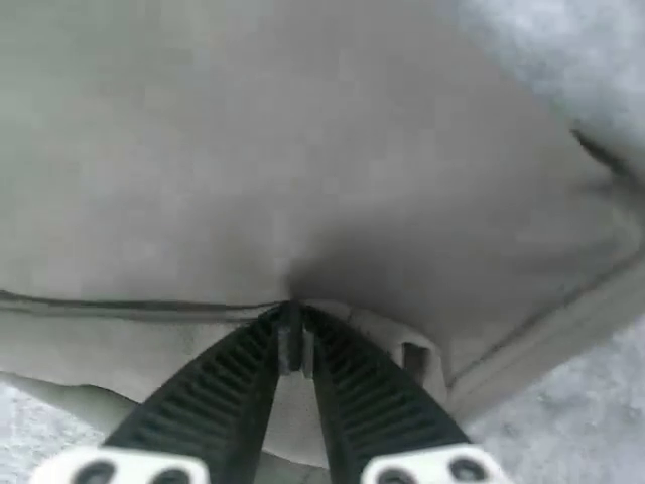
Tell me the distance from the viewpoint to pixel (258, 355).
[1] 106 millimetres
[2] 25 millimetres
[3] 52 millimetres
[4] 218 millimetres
1
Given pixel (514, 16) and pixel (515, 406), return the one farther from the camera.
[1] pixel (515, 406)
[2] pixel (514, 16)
1
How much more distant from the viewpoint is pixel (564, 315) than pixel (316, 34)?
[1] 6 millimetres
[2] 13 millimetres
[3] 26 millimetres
3
